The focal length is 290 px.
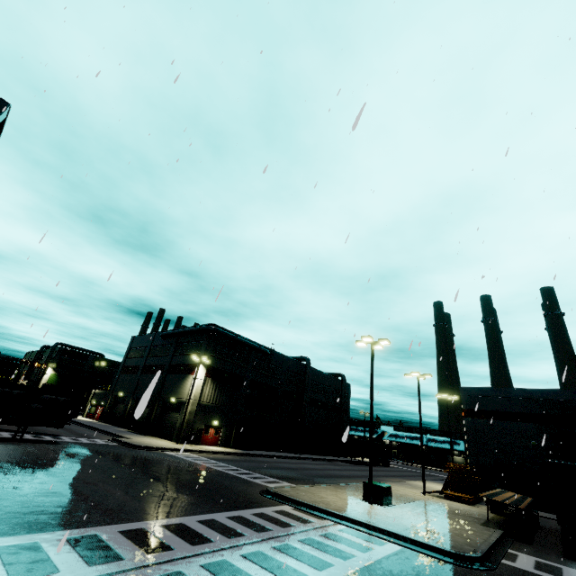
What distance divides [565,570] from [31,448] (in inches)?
1126

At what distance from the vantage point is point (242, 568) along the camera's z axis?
7.55 meters

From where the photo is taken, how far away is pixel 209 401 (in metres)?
37.6

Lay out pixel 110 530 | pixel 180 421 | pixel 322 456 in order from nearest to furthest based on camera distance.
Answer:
pixel 110 530
pixel 180 421
pixel 322 456

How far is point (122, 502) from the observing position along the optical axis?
11.1m

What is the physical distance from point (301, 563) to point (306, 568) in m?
0.28

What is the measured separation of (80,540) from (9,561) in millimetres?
1698

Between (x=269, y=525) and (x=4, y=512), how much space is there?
8564 millimetres

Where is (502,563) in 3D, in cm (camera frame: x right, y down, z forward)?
(831, 1069, 1116)

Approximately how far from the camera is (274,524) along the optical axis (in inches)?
451

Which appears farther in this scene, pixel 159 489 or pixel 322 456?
pixel 322 456

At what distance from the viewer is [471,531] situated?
46.8ft

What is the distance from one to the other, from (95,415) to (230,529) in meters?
53.0

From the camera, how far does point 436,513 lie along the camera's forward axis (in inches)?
687

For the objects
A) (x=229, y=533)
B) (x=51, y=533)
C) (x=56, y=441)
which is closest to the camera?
(x=51, y=533)

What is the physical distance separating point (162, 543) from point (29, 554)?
3.10 metres

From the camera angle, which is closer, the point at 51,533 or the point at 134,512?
the point at 51,533

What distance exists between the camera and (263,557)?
837 centimetres

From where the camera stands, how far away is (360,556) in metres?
9.60

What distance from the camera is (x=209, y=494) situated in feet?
47.2

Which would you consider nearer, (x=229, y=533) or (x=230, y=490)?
(x=229, y=533)

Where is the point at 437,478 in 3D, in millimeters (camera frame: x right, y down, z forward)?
(25138, 31932, 48312)

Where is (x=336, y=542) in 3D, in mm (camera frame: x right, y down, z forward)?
(1769, 9339, 10578)
